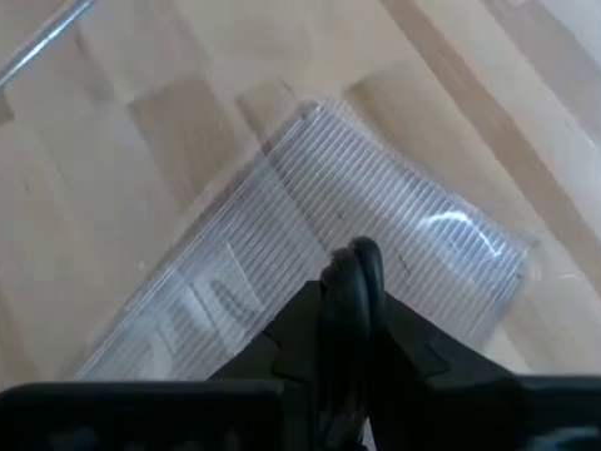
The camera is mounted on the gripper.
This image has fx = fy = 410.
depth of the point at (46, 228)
17.1 centimetres
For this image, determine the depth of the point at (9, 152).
17.8 centimetres
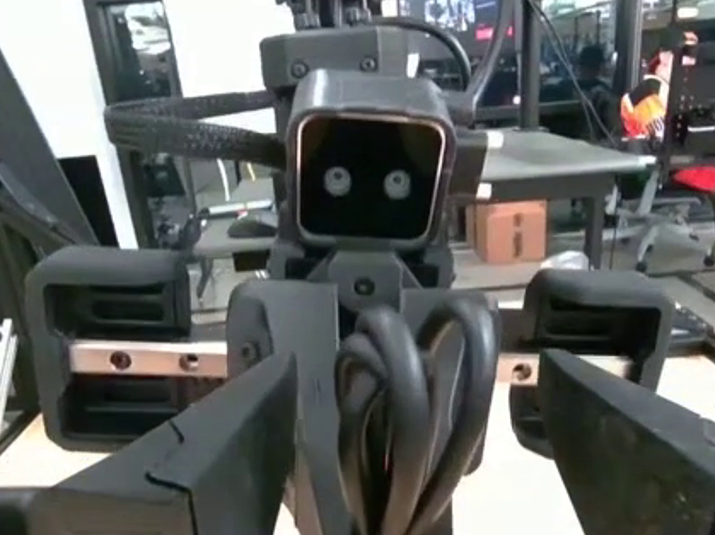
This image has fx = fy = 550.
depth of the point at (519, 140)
122.4 centimetres
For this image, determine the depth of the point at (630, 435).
7.3 centimetres
